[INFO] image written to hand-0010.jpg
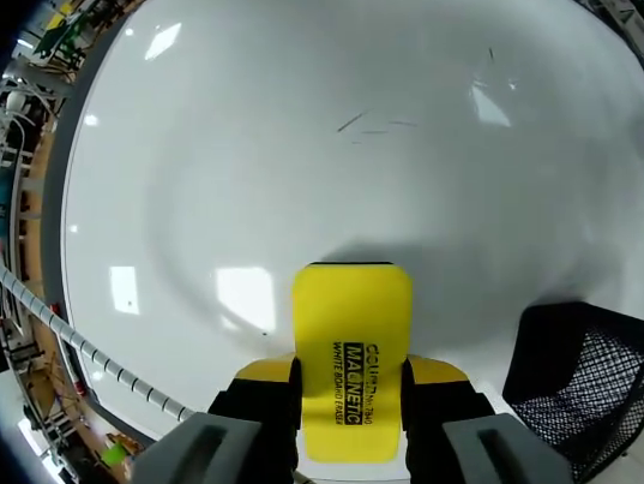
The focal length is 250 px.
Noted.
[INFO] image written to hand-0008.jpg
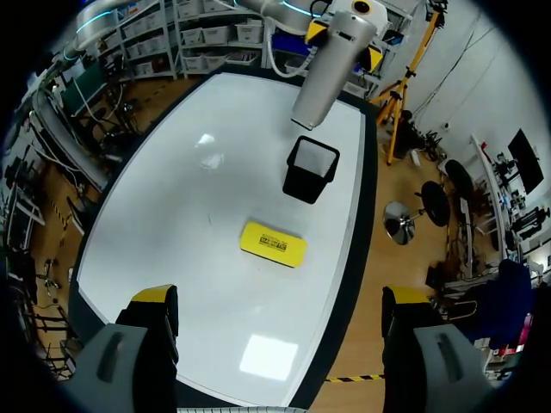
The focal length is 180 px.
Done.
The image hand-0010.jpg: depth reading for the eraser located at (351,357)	9.4 cm.
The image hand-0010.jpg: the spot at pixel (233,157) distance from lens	14.4 cm.
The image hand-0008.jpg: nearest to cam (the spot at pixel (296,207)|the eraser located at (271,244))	The eraser located at (271,244).
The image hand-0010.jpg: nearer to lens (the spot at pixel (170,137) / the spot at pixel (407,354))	The spot at pixel (407,354).
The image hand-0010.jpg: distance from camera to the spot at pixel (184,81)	15.2 cm.
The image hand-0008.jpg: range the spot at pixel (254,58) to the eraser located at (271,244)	211.2 cm.
